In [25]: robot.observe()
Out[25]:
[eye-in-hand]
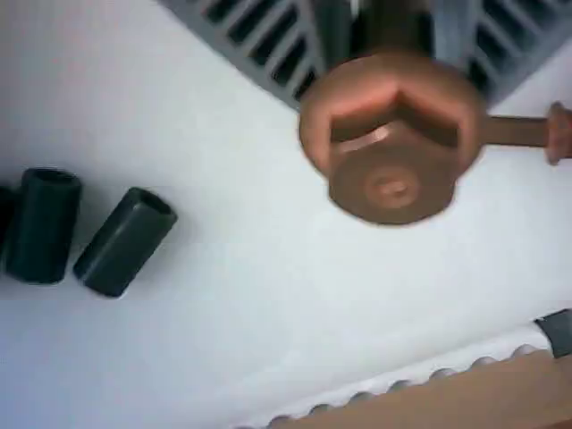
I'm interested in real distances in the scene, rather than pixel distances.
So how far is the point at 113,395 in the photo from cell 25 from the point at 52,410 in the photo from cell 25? 36 mm.
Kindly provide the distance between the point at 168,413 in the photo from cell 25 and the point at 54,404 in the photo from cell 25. 66 mm.
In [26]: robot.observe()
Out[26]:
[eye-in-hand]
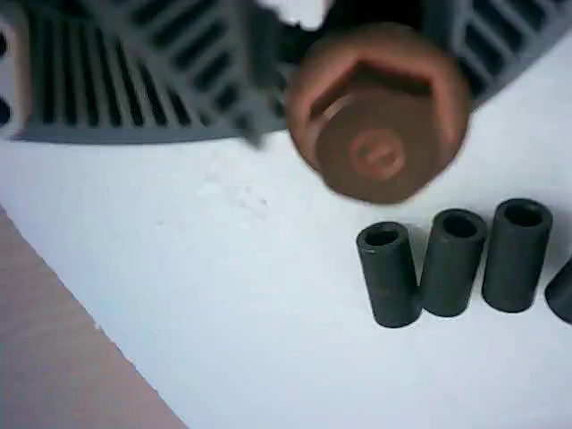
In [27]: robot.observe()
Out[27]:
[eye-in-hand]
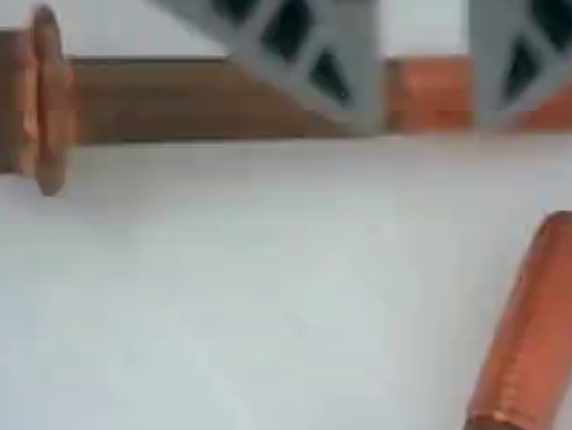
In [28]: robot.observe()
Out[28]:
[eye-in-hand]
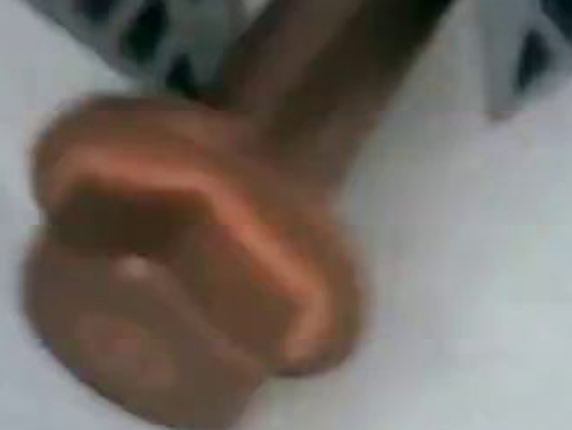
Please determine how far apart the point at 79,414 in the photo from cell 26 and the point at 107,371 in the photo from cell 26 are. 21 mm.
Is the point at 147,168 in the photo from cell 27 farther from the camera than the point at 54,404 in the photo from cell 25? No.
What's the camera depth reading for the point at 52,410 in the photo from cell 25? 235 mm.
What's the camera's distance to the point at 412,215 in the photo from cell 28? 121 mm.
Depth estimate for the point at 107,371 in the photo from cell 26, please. 199 mm.
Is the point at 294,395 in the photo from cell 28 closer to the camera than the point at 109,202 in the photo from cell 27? Yes.
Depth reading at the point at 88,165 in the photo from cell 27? 179 mm.
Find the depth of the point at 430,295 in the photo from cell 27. 190 mm.
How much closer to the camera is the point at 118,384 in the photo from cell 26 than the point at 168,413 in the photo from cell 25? 39 mm.
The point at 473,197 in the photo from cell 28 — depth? 121 mm.
